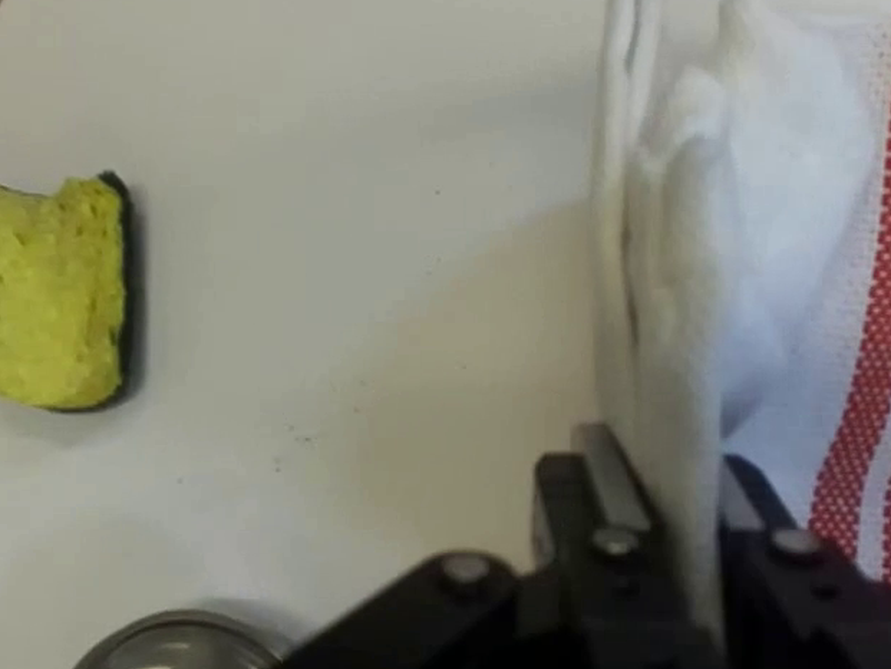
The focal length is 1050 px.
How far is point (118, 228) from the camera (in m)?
0.311
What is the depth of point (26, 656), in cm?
33.4
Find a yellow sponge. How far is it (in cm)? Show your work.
Location: (45, 328)
Edge pixels: (47, 197), (47, 406)
Size in the image = 406 - 197 = 209 px
True size ≈ 6.3 cm
Depth = focal length · true size / size in the image = 1050 · 6.3 / 209 = 31.7 cm
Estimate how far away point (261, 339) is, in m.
0.305
